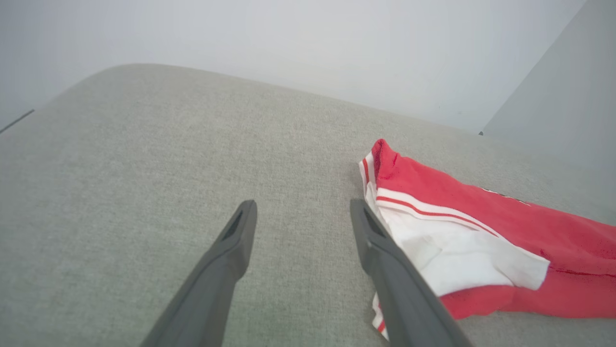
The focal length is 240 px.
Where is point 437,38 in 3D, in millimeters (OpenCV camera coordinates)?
(306, -294, 538)

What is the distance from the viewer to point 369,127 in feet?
1.15

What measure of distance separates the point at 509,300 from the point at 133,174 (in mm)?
339

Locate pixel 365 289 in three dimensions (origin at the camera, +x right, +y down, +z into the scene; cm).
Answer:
(4.6, 9.7, 18.0)

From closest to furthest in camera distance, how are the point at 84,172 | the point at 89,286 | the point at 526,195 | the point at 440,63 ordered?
the point at 89,286, the point at 84,172, the point at 526,195, the point at 440,63

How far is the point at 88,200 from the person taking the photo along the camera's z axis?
0.19 m

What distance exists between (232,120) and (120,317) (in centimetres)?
22.2

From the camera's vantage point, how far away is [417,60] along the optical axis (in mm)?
569

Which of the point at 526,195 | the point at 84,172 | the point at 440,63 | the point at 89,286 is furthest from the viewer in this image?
the point at 440,63

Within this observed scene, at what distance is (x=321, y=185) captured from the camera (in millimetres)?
242

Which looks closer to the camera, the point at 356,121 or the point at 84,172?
the point at 84,172

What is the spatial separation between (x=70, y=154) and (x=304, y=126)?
25.3 centimetres

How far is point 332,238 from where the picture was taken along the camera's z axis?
20.3cm

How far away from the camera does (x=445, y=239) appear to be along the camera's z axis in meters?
0.18

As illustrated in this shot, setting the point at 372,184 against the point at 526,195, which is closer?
the point at 372,184

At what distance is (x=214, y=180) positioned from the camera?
0.23m

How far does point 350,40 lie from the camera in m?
0.53

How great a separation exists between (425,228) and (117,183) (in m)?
0.27

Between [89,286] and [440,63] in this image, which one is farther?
[440,63]

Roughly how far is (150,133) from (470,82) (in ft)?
2.37

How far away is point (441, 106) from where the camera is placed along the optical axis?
652 mm

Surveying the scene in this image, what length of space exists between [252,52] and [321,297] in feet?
1.70

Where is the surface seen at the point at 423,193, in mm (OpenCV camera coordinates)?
(104, 25, 207)
